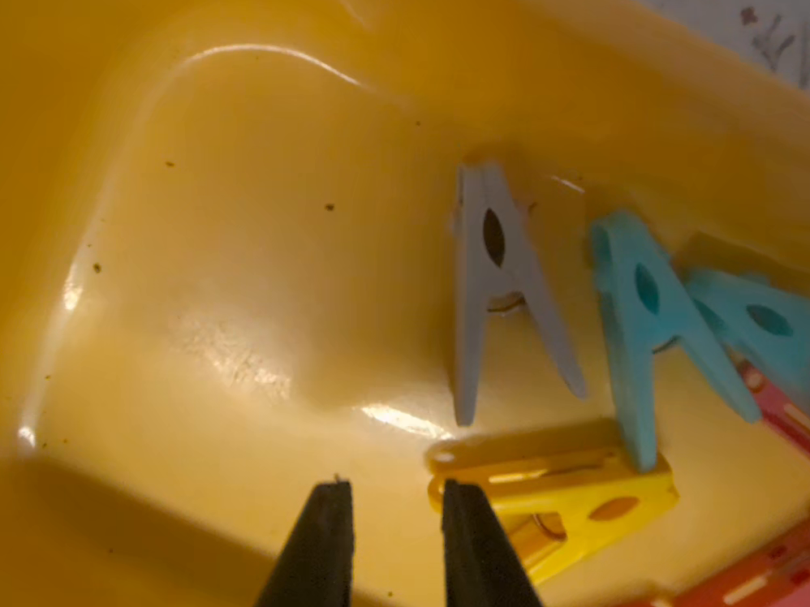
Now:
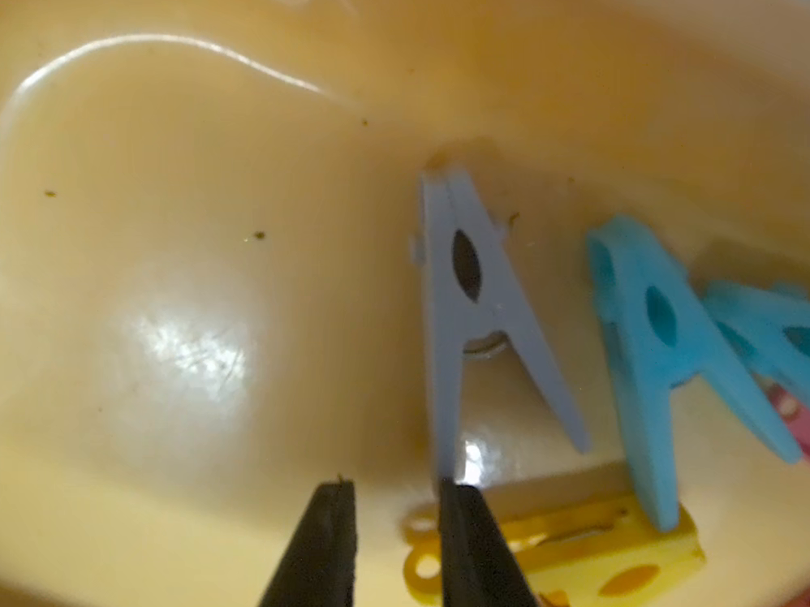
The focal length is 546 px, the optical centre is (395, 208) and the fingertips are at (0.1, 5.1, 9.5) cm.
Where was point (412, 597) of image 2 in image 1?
[432, 508]
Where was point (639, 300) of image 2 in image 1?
[630, 277]
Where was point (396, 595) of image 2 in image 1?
[419, 505]
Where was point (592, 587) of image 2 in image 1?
[583, 512]
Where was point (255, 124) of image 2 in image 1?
[333, 120]
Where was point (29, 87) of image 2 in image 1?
[165, 80]
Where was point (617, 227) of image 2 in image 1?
[616, 219]
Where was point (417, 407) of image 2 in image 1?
[447, 351]
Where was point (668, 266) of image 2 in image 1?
[656, 252]
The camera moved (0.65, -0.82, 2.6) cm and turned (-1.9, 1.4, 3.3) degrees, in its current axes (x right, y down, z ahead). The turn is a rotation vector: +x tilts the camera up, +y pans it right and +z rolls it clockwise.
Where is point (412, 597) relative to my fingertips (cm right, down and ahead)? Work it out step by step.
Same point in image 1: (432, 508)
Lens distortion: small
With the camera's turn undone = (432, 508) rotated by (1.9, -1.4, -3.3) degrees = (434, 482)
Disparity in y = 482 - 597 = -115 px
Pixels from centre = 482 - 208 = 274 px
Depth = (focal length * move down - pixels from centre * move ahead) / disparity = (546 * (-0.82) - 274 * 2.6) / (-115) = (-447.72 - 712.4) / (-115) = -1160.12 / (-115) = 10.1 cm
Right of the camera ≈ 0.3 cm
Down from the camera ≈ 6.7 cm
From the fingertips = (right, down, depth) - fingertips = (0.3, 6.7, 10.1) - (0.1, 5.1, 9.5) = (0.2, 1.6, 0.6) cm
Between the fingers? maybe
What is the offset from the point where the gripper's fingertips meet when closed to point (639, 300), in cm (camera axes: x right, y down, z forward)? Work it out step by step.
Same point in image 1: (630, 277)
Lens distortion: small
With the camera's turn undone = (630, 277) rotated by (1.9, -1.4, -3.3) degrees = (617, 245)
Disparity in y = 245 - 300 = -55 px
Pixels from centre = 245 - 208 = 37 px
Depth = (focal length * move down - pixels from centre * move ahead) / disparity = (546 * (-0.82) - 37 * 2.6) / (-55) = (-447.72 - 96.2) / (-55) = -543.92 / (-55) = 9.9 cm
Right of the camera = (x - centre x) * depth / focal length = (639 - 395) * 9.9 / 546 = 4.4 cm
Down from the camera = (y - centre y) * depth / focal length = (300 - 208) * 9.9 / 546 = 1.7 cm
From the fingertips = (right, down, depth) - fingertips = (4.4, 1.7, 9.9) - (0.1, 5.1, 9.5) = (4.3, -3.4, 0.4) cm
Between the fingers? no
